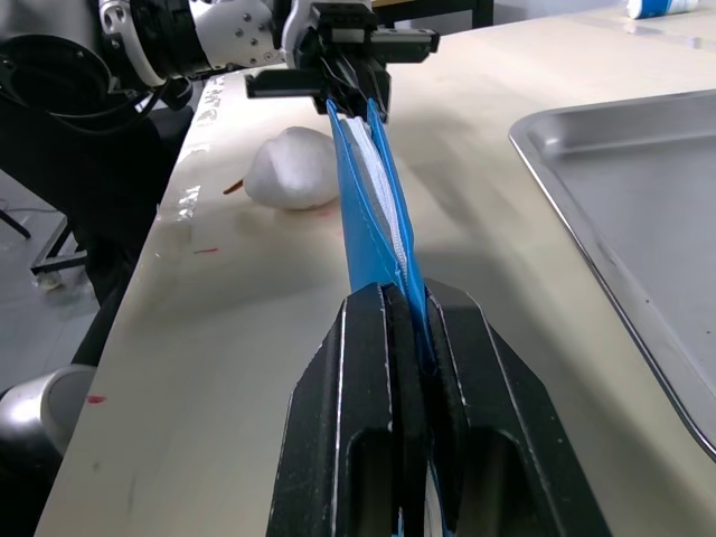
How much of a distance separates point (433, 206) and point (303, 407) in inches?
8.88

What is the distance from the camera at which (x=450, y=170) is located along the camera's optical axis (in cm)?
30.9

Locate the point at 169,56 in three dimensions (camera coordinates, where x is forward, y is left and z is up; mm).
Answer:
(306, 134, 146)

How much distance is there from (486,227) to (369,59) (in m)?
0.120

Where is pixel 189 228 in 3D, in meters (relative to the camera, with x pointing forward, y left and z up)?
(0.301, 0.117, 0.024)

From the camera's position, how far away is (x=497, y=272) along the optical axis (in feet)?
0.713

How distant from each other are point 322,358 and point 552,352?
137 mm

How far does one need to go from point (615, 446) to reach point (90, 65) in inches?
13.62

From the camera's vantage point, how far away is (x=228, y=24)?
0.299 m

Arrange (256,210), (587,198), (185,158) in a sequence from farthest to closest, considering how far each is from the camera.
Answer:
(185,158) > (256,210) > (587,198)

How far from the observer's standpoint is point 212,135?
17.91 inches

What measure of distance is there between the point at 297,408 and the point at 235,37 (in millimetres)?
311

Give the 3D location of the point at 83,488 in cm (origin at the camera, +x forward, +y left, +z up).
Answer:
(16.0, 10.2, -8.3)

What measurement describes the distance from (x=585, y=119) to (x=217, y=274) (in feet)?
0.875

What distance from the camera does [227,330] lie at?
0.709ft

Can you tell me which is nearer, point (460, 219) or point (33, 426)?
point (460, 219)

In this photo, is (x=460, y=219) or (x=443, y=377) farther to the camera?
(x=460, y=219)

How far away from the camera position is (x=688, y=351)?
0.164 metres

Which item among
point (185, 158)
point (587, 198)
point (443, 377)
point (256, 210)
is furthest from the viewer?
point (185, 158)

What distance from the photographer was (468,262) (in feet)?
0.744

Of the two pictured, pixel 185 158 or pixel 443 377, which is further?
pixel 185 158

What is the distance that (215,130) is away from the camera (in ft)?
1.533

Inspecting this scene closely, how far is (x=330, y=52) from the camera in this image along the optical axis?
250 millimetres
